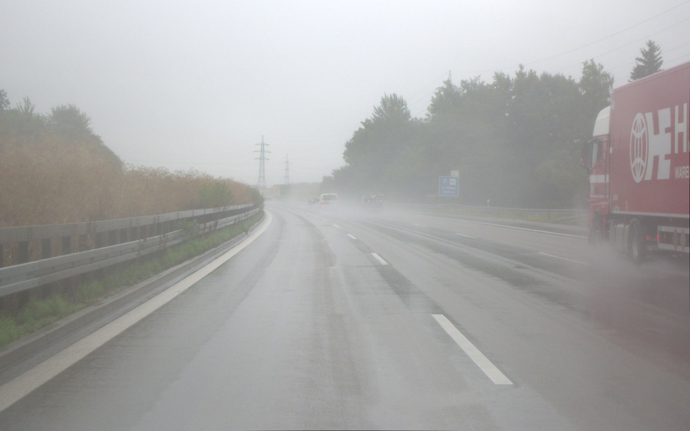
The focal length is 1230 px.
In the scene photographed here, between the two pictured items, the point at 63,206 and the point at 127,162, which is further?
the point at 127,162

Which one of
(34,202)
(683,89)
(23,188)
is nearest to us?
(23,188)

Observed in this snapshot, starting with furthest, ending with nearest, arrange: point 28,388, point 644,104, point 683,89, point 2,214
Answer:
point 644,104, point 683,89, point 2,214, point 28,388

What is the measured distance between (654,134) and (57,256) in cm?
1300

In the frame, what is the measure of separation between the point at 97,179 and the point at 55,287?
7.21 m

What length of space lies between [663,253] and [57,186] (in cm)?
1273

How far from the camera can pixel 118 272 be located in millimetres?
20611

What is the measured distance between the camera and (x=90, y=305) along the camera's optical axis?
15573 mm

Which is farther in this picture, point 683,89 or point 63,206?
point 683,89

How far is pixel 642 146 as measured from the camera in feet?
88.4

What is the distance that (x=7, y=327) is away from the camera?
12.2 metres

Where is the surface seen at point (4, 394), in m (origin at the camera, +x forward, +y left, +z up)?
(9.39, 2.58, -1.39)

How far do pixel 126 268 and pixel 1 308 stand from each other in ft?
20.6

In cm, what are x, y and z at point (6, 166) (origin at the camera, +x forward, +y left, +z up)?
(1660, 453, 59)

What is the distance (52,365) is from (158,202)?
16.9 meters

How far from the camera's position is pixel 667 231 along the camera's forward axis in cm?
2504

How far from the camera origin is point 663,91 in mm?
25405

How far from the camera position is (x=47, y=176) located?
1843 centimetres

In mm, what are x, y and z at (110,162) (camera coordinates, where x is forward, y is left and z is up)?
(24735, 4673, 968)

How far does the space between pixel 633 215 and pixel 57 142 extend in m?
14.6

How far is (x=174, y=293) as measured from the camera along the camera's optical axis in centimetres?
1938

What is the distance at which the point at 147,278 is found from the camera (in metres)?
21.2

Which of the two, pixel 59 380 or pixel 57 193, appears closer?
pixel 59 380
